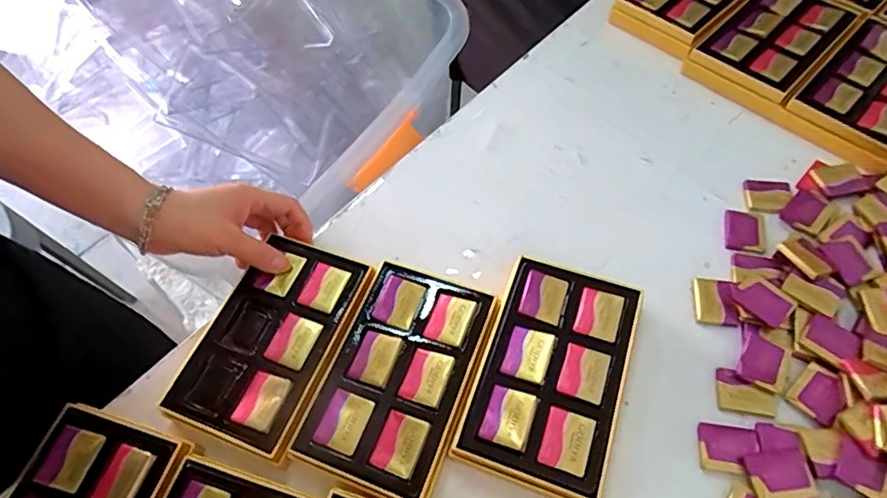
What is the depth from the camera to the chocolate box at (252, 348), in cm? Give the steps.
Edge pixels: (310, 244), (216, 437)
Real span across the line of sight ≈ 16.9 cm
Span in the image = √((310 - 216)² + (437 - 244)²) = 215 px
Focal length ≈ 540 px
Depth = focal length × real span / span in the image = 540 × 16.9 / 215 = 42.4 cm
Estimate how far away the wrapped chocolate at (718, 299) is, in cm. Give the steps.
Edge pixels: (693, 308), (737, 308)
Real span across the line of sight ≈ 3.5 cm
Span in the image = 737 - 693 = 44 px
Depth = focal length × real span / span in the image = 540 × 3.5 / 44 = 43.0 cm
